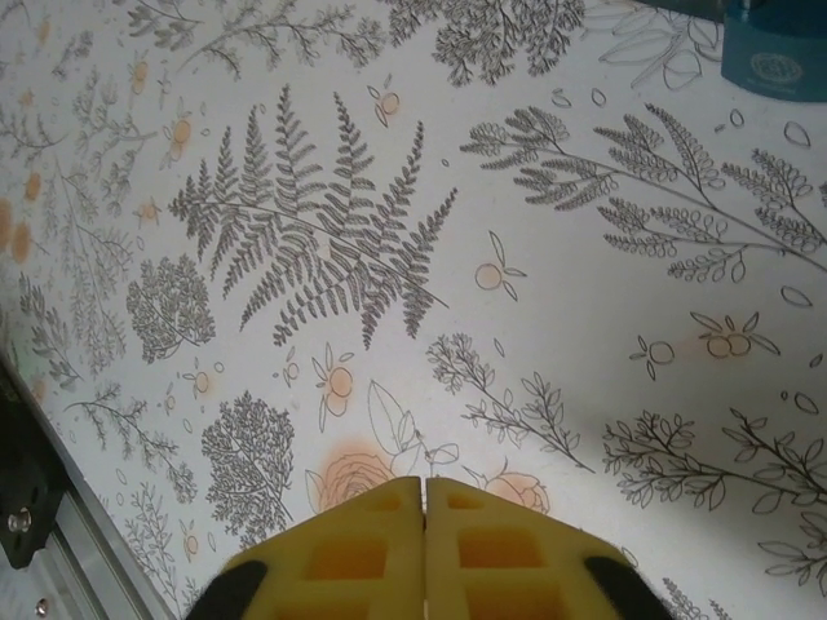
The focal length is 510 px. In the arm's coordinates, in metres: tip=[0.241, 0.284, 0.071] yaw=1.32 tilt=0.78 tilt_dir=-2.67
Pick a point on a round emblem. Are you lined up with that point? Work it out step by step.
Round emblem: at (775, 67)
Going straight down, the gripper lands at: (533, 455)
Gap right in the image: about 0.063 m
Gap up in the image: about 0.086 m
Image right, in the arm's axes = (cos(yaw), sin(yaw)) = (cos(1.32), sin(1.32)) = (0.248, 0.969)
Image up, in the arm's axes = (-sin(yaw), cos(yaw)) = (-0.969, 0.248)
Move = gap right * image right + gap up * image up = 0.063 * (0.248, 0.969) + 0.086 * (-0.969, 0.248) = (-0.068, 0.082) m
Goal = tip + move = (0.241, 0.284) + (-0.068, 0.082) = (0.173, 0.366) m
Distance to move = sqrt((-0.068)^2 + 0.082^2) = 0.107 m
Lined up (within 0.02 m)? 0.107 >= 0.02, so no
